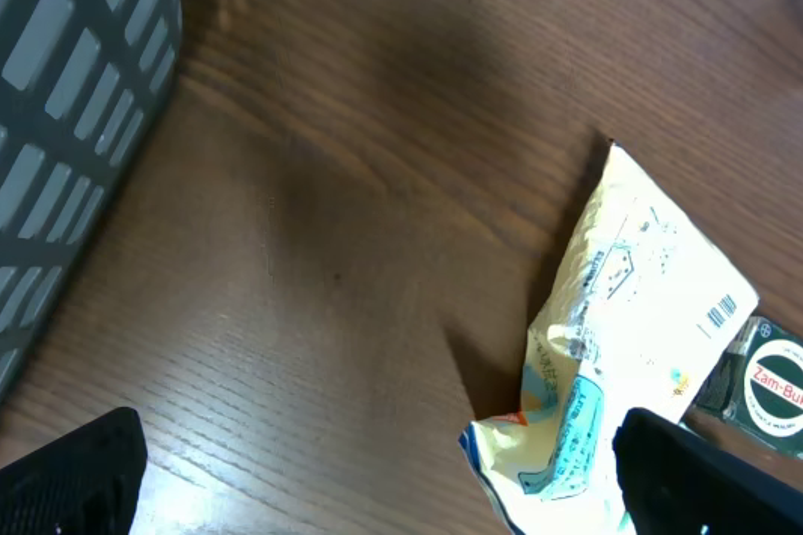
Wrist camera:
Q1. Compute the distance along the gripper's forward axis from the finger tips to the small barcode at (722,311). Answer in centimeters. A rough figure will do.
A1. Around 16 cm.

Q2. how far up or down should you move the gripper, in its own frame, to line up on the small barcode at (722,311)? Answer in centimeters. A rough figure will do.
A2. Down: 7 cm.

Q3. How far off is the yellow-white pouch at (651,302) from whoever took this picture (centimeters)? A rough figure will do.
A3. Around 25 cm.

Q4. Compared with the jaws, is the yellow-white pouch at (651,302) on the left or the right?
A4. Right.

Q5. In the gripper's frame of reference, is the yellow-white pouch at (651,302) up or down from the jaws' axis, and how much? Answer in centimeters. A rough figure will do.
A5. Down: 5 cm.

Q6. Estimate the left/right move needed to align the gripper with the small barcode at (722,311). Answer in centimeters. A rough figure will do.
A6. Right: 19 cm.

